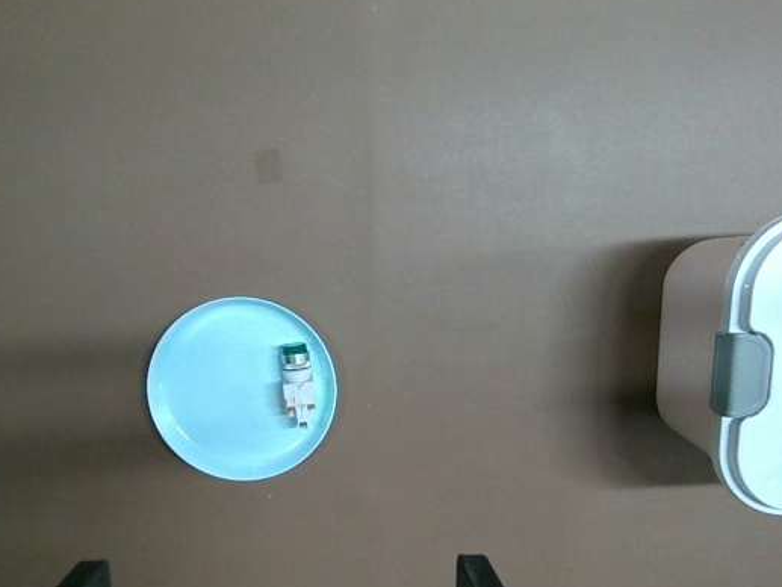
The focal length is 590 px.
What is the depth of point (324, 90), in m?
0.533
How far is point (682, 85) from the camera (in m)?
0.538
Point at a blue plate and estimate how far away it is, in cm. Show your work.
Pixel: (217, 407)
Edge pixels: (158, 346), (326, 430)
Size in the image = sqrt((326 - 158)^2 + (430 - 346)^2) = 188 px
True size ≈ 18.2 cm
Depth = focal length * true size / size in the image = 590 * 18.2 / 188 = 57.1 cm
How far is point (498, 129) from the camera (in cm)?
54.2
